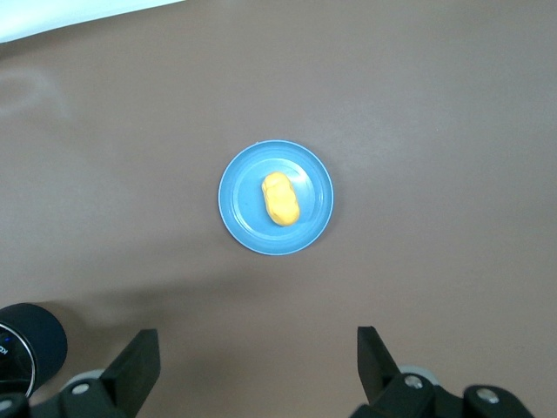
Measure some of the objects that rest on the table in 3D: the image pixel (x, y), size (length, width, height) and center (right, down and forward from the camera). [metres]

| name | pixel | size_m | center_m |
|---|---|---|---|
| blue plate | [241, 204] | [0.192, 0.192, 0.016] | [-0.005, -0.019, 0.586] |

